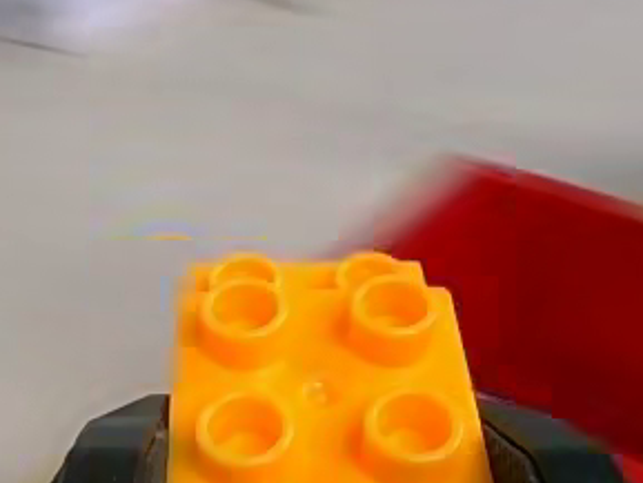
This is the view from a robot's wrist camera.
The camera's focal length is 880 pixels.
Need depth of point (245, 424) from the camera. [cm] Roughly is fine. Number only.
9
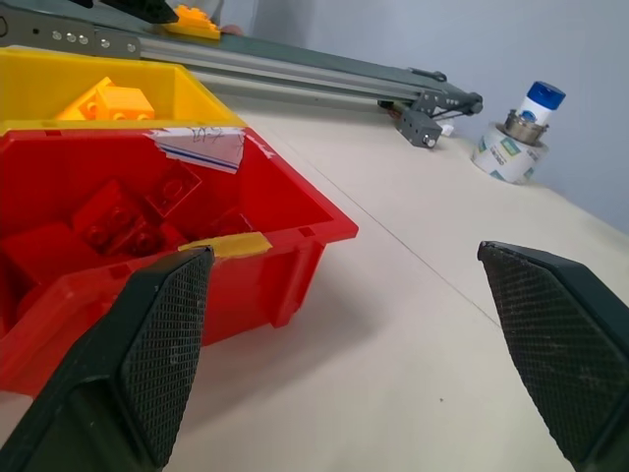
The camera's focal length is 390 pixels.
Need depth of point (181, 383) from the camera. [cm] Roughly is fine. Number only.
8
